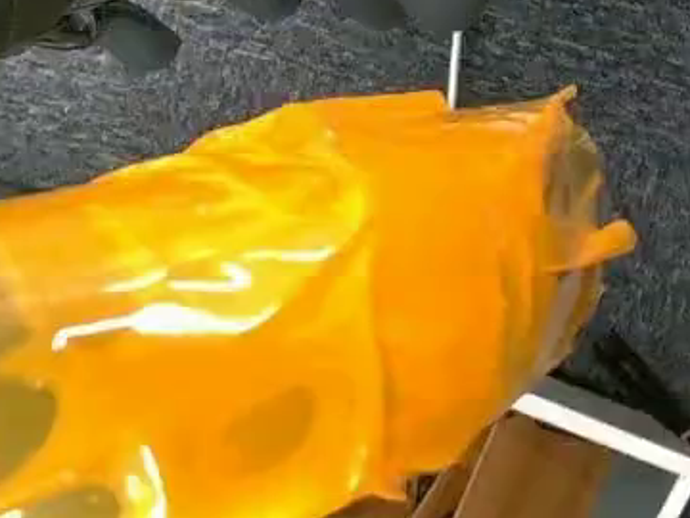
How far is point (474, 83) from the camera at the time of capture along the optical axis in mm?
641

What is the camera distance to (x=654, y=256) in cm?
68.0

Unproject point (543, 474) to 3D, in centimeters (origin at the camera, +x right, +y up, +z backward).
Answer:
(14.9, -16.4, -65.9)

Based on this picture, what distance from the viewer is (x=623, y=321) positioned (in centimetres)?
68.8

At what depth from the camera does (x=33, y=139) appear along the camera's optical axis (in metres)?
0.62

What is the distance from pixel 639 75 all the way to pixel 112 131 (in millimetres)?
406

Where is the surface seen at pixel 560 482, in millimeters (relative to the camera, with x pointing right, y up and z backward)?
(164, -172, -669)

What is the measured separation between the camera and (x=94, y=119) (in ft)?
2.04

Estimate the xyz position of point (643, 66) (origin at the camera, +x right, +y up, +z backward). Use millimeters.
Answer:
(225, 148, -651)

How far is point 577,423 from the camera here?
1.939ft

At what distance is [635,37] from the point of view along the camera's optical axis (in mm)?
646

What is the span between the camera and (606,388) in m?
0.70

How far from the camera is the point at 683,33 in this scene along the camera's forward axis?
64.9 centimetres
